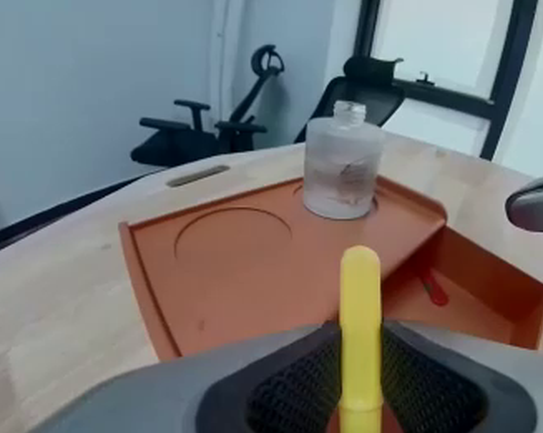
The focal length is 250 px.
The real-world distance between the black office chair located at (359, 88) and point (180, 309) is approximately 1201mm.
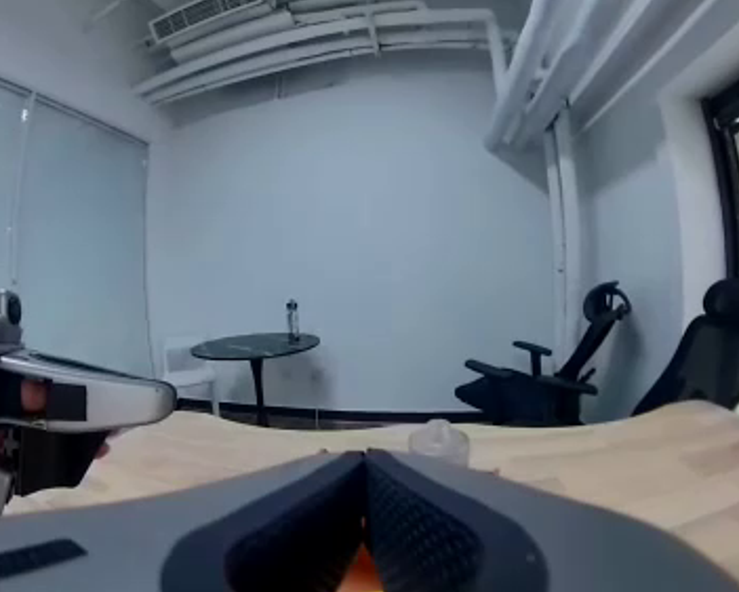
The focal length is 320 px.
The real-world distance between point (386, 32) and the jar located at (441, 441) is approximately 2417mm.
